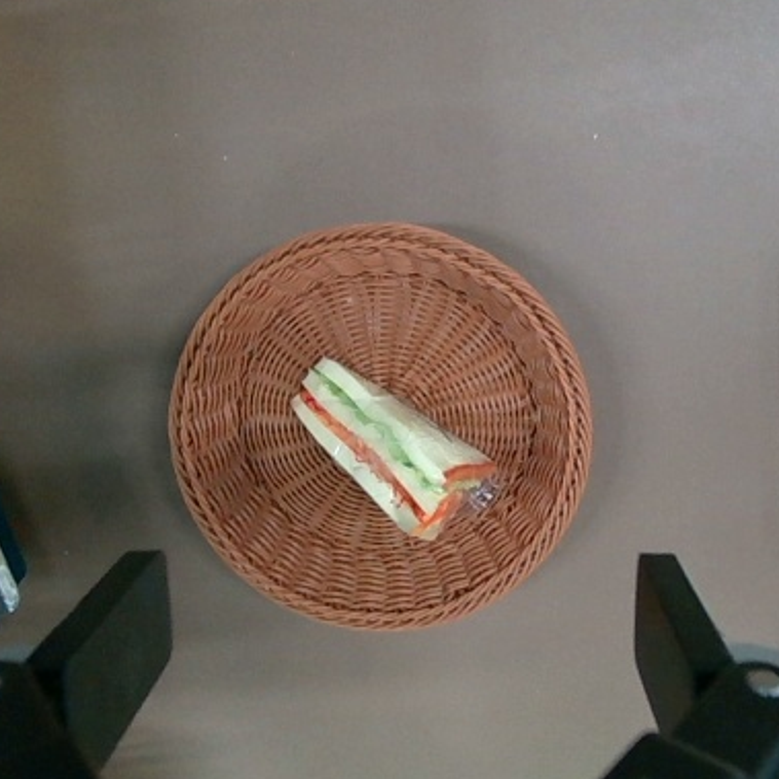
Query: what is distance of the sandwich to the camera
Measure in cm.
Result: About 50.9 centimetres.
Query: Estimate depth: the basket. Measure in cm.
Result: About 58.1 centimetres.
